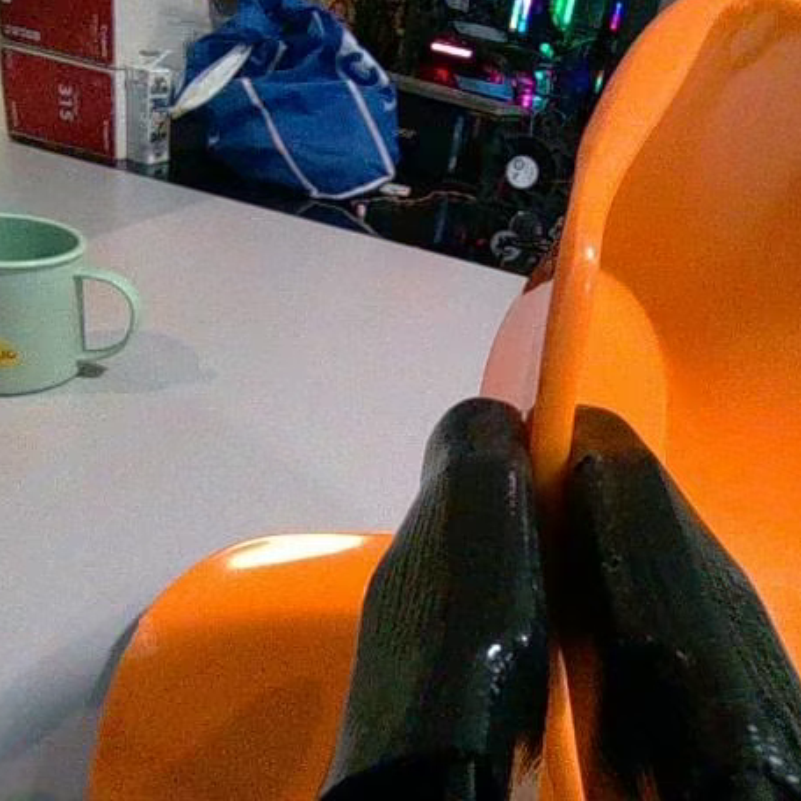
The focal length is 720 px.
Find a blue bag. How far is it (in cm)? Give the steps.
Pixel: (306, 116)
Edge pixels: (206, 37), (393, 172)
Apparent size = sqrt((393 - 206)^2 + (172 - 37)^2) = 231 px
Physical size ≈ 26.4 cm
Distance = focal length * physical size / apparent size = 720 * 26.4 / 231 = 82.3 cm
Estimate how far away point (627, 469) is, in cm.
7.4
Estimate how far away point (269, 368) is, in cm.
45.2
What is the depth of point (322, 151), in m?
0.861
